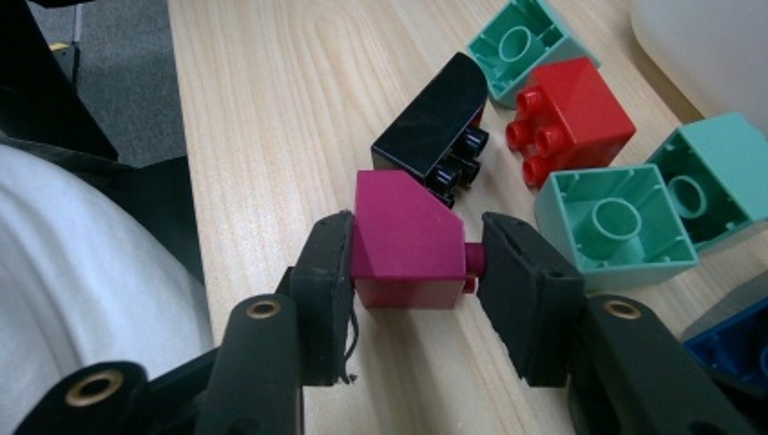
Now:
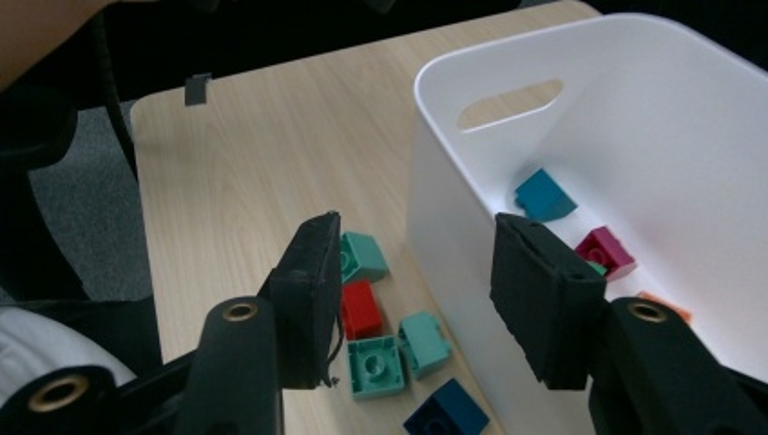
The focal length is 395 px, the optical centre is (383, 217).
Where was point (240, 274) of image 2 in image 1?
[321, 80]
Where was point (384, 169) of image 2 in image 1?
out of view
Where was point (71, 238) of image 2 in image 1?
[129, 142]
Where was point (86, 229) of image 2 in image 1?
[142, 133]
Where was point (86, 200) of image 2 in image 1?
[141, 103]
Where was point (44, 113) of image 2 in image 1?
out of view
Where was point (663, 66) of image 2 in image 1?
out of view
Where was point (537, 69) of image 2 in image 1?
out of view
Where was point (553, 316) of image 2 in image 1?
on the gripper
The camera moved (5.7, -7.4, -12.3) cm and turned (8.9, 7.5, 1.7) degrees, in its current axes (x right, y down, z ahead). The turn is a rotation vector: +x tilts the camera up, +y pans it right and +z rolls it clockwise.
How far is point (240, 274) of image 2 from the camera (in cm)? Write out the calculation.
In image 1: (321, 80)
Lens distortion: small
Without the rotation = (321, 80) rotated by (-8.9, -7.5, -1.7) degrees = (267, 145)
Parallax in y = 145 - 274 = -129 px
Pixels from centre = 145 - 217 = -72 px
Depth = (focal length × move down - pixels from centre × move ahead) / parallax = (395 × (-7.4) - (-72) × (-12.3)) / (-129) = (-2923 - 885.6) / (-129) = -3808.6 / (-129) = 29.5 cm
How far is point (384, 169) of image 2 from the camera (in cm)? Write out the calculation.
In image 1: out of view, so can't triangulate
Depth ≈ 35.9 cm
